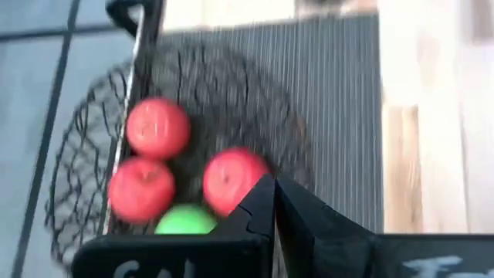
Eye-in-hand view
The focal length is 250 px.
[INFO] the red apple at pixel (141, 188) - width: 83mm
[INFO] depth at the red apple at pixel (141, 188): 308mm
